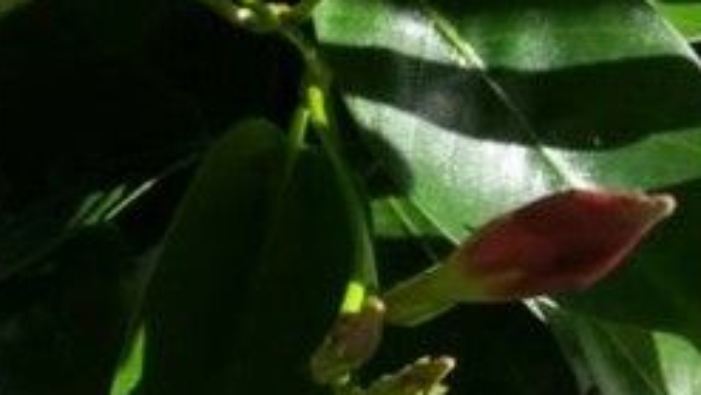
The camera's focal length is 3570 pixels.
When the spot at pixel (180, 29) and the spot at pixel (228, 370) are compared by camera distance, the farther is the spot at pixel (180, 29).
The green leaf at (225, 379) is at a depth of 41.6 cm.
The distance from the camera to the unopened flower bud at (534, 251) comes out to 38.2 cm.
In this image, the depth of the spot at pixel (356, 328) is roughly 40.9 cm.
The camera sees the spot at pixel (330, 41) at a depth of 41.3 cm.
